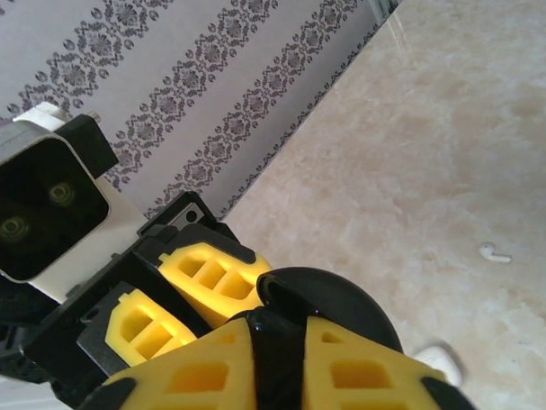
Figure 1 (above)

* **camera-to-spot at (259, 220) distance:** 64.3 cm
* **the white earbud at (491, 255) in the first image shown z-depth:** 39.5 cm
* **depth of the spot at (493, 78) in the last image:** 50.8 cm
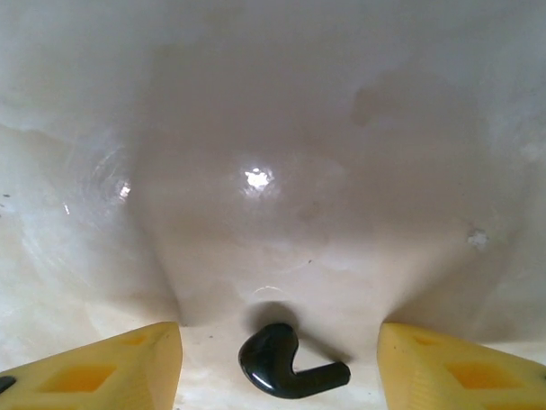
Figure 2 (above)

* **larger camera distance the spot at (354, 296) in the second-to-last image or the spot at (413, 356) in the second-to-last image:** The spot at (413, 356) in the second-to-last image
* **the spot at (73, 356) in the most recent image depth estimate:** 7.2 cm
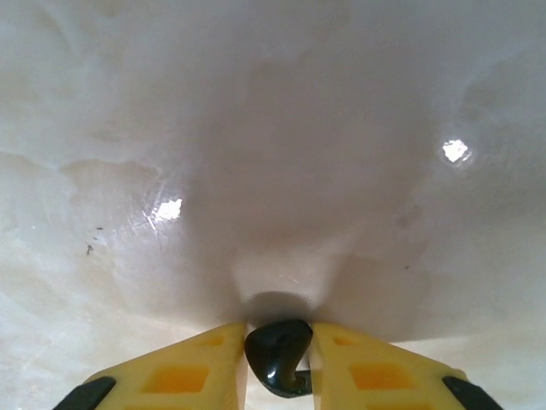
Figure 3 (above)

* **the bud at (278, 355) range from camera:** 8.2 cm
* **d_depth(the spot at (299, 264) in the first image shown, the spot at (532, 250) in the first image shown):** 16.8 cm
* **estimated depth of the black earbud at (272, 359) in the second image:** 8.6 cm
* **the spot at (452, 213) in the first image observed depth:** 44.6 cm
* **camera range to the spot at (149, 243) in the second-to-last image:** 7.9 cm
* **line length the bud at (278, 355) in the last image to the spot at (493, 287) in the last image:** 5.0 cm
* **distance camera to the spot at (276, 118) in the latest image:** 5.7 cm
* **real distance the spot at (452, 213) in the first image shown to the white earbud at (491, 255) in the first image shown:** 7.2 cm
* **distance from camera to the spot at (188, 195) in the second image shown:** 7.0 cm
